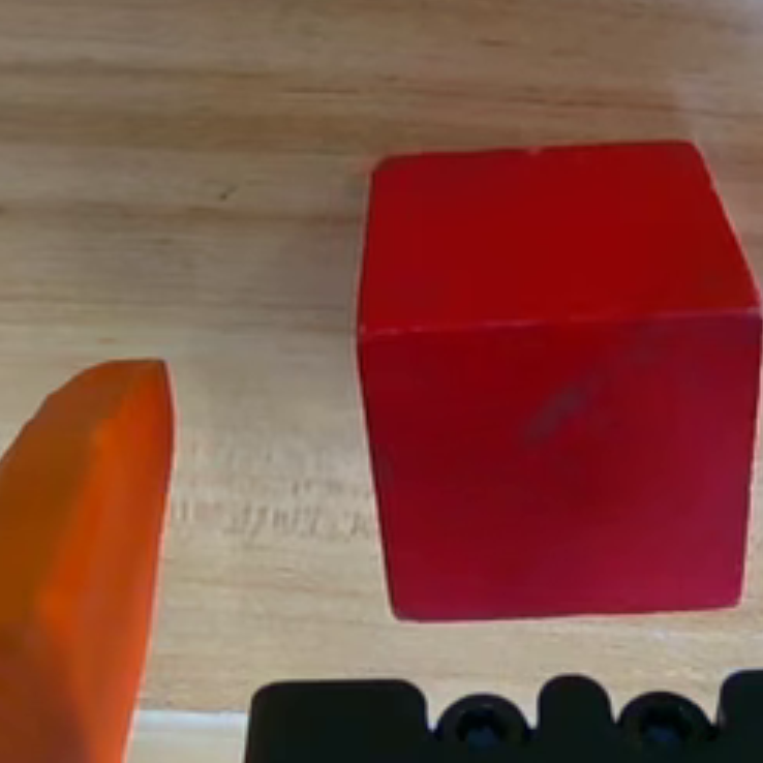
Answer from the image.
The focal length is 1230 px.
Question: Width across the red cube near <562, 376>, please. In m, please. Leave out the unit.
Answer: 0.039

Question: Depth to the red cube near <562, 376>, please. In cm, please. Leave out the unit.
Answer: 12.1

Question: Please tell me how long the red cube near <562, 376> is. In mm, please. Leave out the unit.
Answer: 55

